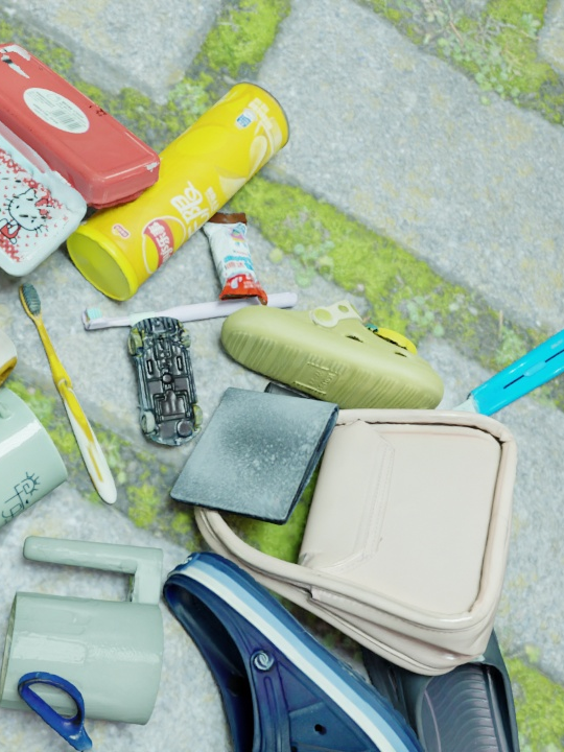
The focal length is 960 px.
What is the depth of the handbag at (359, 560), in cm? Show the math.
Edge pixels: (194, 518), (512, 518)
Physical size across the line of sight ~ 24.0 cm
Apparent size = 512 - 194 = 318 px
Distance from the camera = focal length * physical size / apparent size = 960 * 24.0 / 318 = 72.5 cm
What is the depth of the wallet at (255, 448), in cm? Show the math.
Edge pixels: (171, 496), (338, 409)
Physical size across the line of sight ~ 14.5 cm
Apparent size = sqrt((338 - 171)**2 + (496 - 409)**2) = 188 px
Distance from the camera = focal length * physical size / apparent size = 960 * 14.5 / 188 = 74.0 cm
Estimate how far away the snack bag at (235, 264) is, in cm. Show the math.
Edge pixels: (220, 212), (243, 299)
Physical size across the line of sight ~ 7.6 cm
Apparent size = sqrt((243 - 220)**2 + (299 - 212)**2) = 90 px
Distance from the camera = focal length * physical size / apparent size = 960 * 7.6 / 90 = 81.1 cm
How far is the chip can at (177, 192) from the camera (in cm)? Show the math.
Edge pixels: (86, 280), (273, 96)
Physical size across the line of sight ~ 21.8 cm
Apparent size = sqrt((273 - 86)**2 + (280 - 96)**2) = 262 px
Distance from the camera = focal length * physical size / apparent size = 960 * 21.8 / 262 = 79.9 cm
